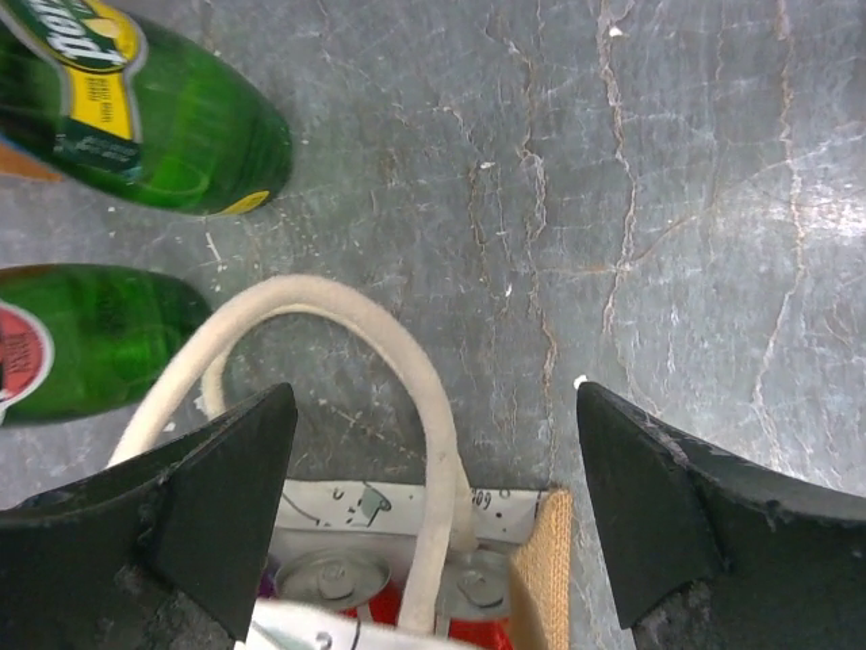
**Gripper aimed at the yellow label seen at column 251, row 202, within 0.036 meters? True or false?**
False.

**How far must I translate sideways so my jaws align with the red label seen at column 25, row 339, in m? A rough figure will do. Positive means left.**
0.14

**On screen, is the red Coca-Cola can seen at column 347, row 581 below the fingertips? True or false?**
True.

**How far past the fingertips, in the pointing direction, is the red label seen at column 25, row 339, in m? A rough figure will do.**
0.03

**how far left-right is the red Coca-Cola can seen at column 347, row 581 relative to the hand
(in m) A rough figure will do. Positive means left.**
0.04

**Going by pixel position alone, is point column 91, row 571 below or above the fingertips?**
Below.

